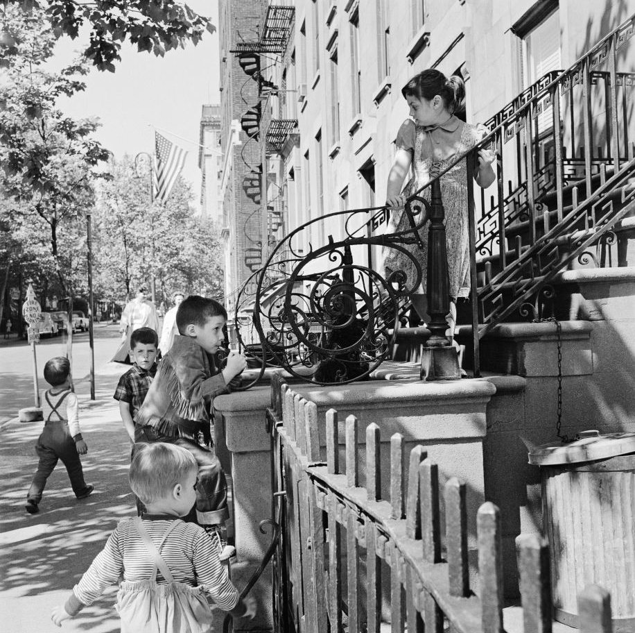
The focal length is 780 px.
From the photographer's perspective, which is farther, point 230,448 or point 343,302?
point 343,302

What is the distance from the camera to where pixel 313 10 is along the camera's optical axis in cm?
2148

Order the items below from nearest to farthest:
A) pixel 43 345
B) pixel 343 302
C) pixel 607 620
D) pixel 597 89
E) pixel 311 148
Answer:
pixel 607 620
pixel 343 302
pixel 597 89
pixel 311 148
pixel 43 345

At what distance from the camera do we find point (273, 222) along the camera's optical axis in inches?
1288

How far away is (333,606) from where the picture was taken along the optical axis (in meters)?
2.49

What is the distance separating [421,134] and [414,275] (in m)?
1.00

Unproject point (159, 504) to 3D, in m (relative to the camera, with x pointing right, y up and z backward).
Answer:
(-0.61, -0.73, -3.01)

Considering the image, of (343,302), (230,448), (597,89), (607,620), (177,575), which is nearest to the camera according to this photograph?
(607,620)

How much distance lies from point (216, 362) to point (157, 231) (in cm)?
3925

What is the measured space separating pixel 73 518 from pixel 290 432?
4.35 m

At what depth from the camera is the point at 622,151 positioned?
7.19 m

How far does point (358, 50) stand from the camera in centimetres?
1694

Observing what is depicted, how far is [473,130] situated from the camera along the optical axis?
5535mm

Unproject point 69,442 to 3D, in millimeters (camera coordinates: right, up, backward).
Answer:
(-2271, -1153, -7125)

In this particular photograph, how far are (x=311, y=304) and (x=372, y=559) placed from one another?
10.1ft

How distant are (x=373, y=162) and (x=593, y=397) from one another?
11142mm

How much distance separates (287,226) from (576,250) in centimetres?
2387

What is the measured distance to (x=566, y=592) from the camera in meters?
4.16

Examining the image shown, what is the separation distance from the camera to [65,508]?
7195mm

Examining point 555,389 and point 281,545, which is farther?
point 555,389

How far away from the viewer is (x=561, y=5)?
26.7 ft

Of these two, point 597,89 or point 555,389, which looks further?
point 597,89

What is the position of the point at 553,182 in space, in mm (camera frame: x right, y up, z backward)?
(2304, 1310, -7590)
